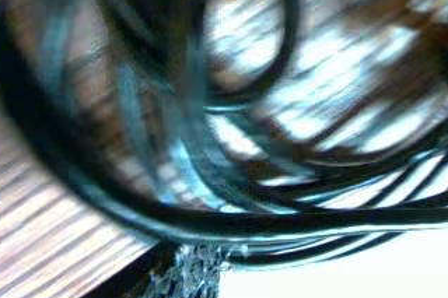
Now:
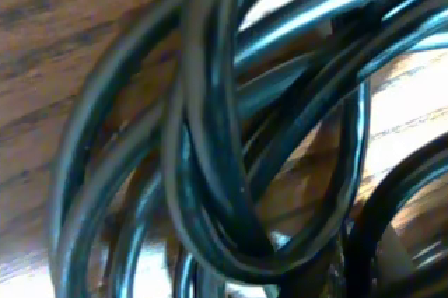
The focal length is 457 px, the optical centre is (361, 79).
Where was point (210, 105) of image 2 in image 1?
moved
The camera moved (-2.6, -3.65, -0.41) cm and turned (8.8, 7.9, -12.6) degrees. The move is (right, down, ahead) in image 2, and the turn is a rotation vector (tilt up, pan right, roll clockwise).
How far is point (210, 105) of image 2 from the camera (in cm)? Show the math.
Match in image 1: it moved, so can't triangulate
Estimated depth ≈ 5.1 cm
